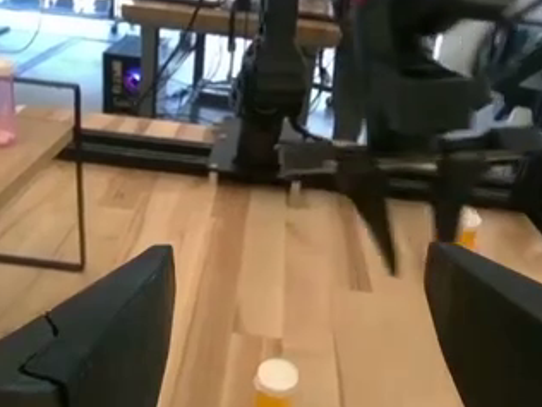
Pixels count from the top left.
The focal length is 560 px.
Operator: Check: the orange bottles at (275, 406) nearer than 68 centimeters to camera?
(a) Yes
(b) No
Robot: (a)
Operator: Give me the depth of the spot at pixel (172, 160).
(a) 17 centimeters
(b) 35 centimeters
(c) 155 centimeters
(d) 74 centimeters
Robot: (d)
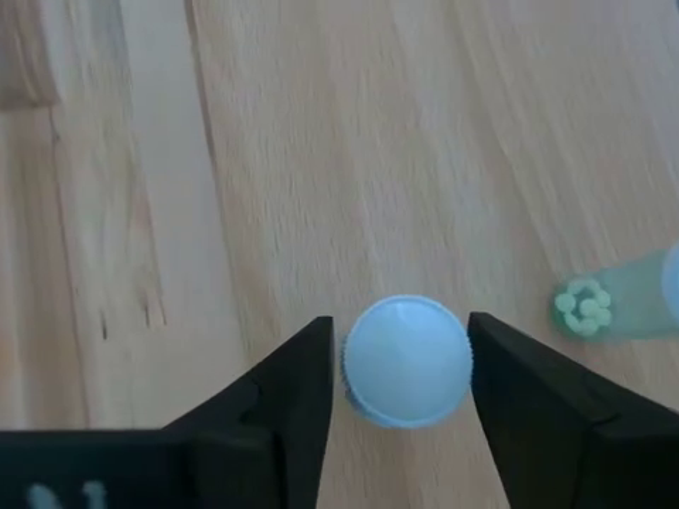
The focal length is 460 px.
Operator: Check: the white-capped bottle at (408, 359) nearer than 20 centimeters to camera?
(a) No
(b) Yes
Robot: (b)
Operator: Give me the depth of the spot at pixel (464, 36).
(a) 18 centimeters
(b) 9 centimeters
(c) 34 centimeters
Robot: (a)
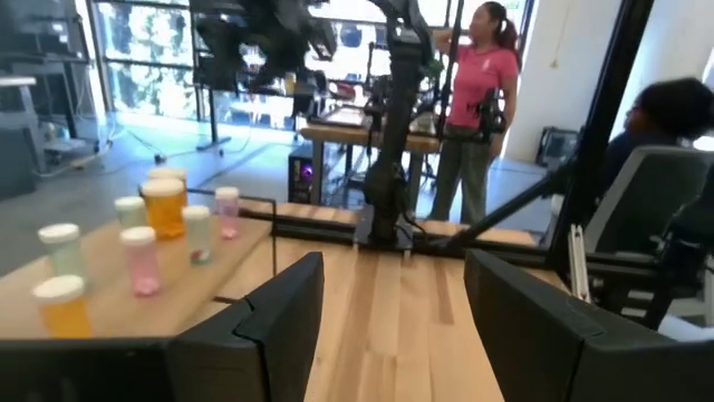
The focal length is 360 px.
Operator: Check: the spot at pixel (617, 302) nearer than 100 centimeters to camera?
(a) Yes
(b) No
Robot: (a)
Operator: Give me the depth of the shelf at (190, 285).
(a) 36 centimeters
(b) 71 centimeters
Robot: (a)
